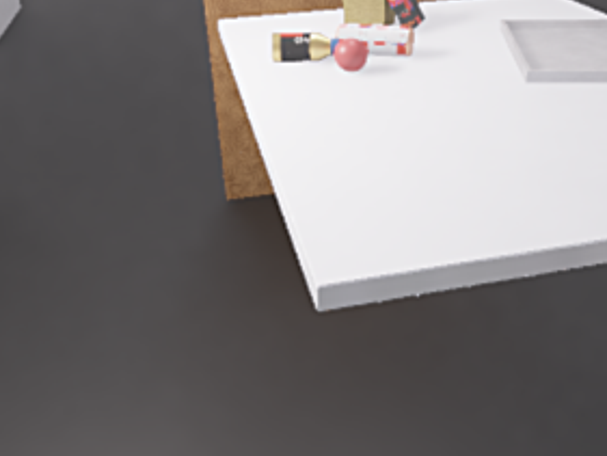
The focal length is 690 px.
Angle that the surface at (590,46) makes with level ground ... 0°
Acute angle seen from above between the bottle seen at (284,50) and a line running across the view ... 6°
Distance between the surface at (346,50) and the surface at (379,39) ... 103 millimetres
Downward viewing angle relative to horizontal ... 31°
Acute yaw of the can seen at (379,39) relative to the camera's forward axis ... 70°
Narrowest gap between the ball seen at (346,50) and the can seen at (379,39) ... 44 millimetres
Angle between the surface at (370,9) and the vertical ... 0°
